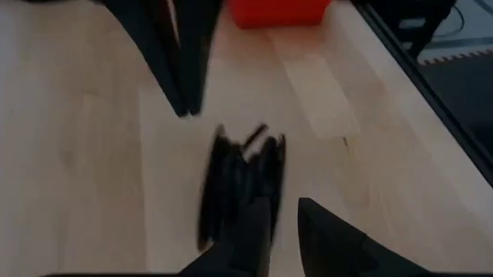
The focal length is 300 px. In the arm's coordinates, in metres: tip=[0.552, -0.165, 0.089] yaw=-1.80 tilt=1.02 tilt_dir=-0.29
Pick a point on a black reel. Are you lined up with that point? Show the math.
Black reel: pixel (242, 180)
Going straight down, the gripper lands at: (261, 275)
Error right in the picture: about -0.015 m
Error up in the picture: about 0.023 m
Picture right, in the arm's axes = (cos(yaw), sin(yaw)) = (cos(-1.80), sin(-1.80)) = (-0.227, -0.974)
Picture up, in the arm's axes = (-sin(yaw), cos(yaw)) = (0.974, -0.227)
Move = error right * picture right + error up * picture up = -0.015 * (-0.227, -0.974) + 0.023 * (0.974, -0.227) = (0.026, 0.009) m
Goal = tip + move = (0.552, -0.165) + (0.026, 0.009) = (0.578, -0.156) m
Length of the move = sqrt(0.026^2 + 0.009^2) = 0.028 m
Lined up (within 0.02 m)? 0.028 >= 0.02, so no
